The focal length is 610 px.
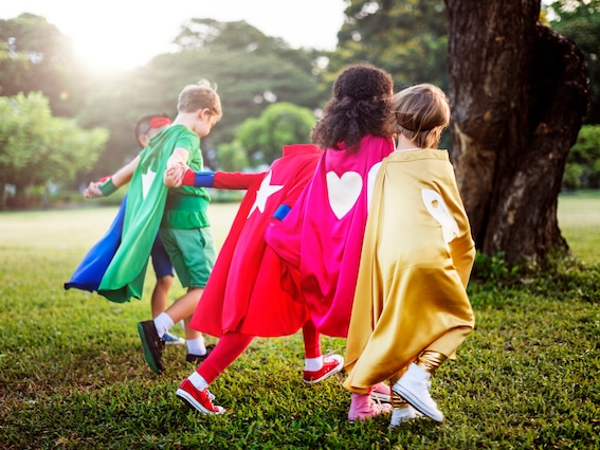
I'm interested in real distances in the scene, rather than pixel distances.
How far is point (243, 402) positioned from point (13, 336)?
2207mm

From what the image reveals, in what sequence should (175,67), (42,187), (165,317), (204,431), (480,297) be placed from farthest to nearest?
(175,67)
(42,187)
(480,297)
(165,317)
(204,431)

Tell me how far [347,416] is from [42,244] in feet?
30.0

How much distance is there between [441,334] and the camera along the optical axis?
2485mm

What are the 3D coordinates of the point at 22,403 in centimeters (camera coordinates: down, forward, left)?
(94, 318, 145)

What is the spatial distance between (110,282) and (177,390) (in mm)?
909

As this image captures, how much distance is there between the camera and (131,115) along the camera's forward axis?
30.4 metres

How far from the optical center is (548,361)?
351 centimetres

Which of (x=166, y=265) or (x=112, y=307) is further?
(x=112, y=307)

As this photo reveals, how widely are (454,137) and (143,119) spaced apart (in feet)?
9.48

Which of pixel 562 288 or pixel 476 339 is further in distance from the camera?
pixel 562 288

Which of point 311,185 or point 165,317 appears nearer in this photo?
point 311,185

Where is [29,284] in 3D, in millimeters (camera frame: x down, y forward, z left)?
(633, 6482, 2893)

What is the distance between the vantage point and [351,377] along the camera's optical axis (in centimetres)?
253

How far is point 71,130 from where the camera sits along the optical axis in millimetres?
17682

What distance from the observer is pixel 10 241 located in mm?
10605

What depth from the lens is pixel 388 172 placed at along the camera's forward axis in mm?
2651

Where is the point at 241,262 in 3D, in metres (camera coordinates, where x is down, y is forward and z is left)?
(0.18, 2.92, 0.28)

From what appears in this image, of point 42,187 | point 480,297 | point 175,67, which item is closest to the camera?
point 480,297

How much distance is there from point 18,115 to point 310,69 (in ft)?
94.4

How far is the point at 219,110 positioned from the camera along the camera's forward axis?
3935 millimetres

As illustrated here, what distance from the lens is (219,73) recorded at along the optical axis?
34.0 m

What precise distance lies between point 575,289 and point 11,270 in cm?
627
